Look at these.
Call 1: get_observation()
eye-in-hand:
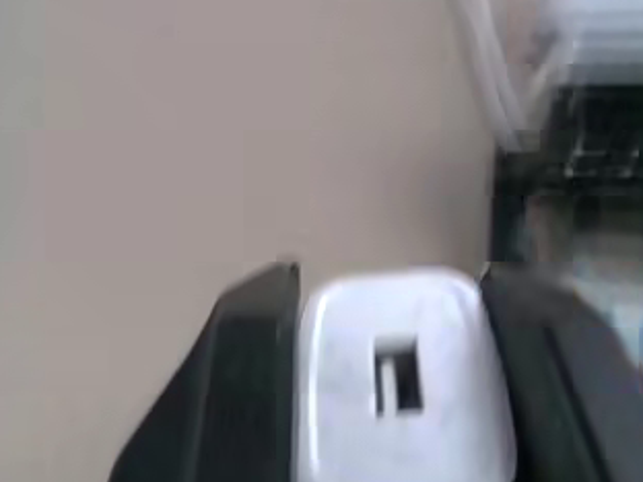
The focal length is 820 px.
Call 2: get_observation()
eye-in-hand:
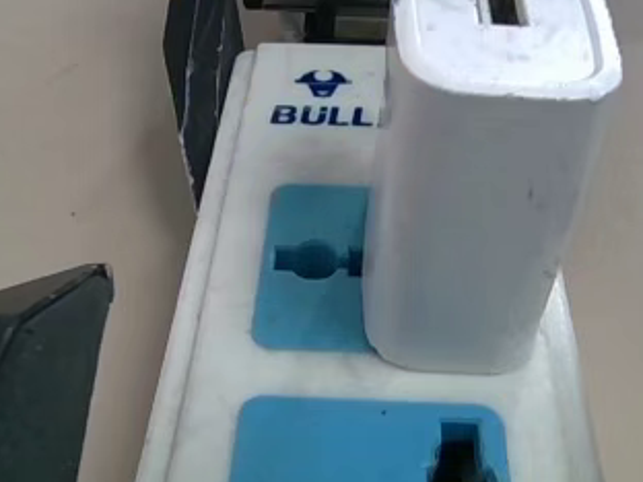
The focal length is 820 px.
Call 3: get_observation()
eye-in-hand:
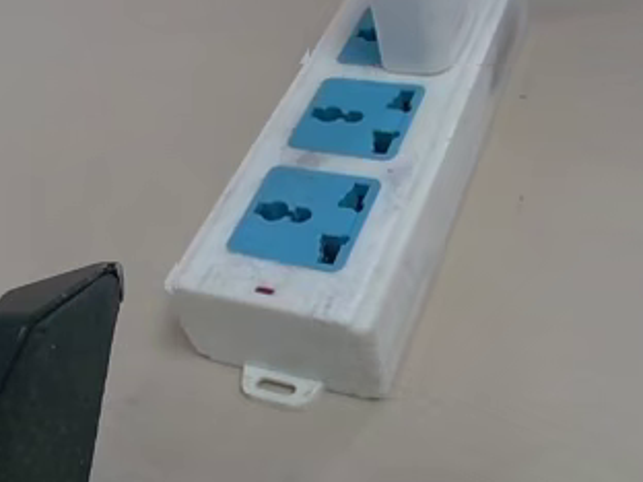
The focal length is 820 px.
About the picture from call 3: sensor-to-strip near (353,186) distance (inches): 8.6
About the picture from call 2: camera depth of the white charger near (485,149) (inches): 3.4
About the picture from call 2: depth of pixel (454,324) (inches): 4.1
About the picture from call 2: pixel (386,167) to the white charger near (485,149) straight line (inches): 0.5
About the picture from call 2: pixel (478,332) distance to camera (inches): 4.1
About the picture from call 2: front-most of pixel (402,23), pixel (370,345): pixel (402,23)
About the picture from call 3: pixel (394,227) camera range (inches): 8.2
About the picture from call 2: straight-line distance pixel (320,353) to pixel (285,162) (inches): 1.6
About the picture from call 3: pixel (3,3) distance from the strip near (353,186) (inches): 10.3
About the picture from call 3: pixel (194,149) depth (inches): 11.5
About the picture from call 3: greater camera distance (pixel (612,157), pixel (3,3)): pixel (3,3)
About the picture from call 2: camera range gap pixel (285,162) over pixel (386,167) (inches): 1.8
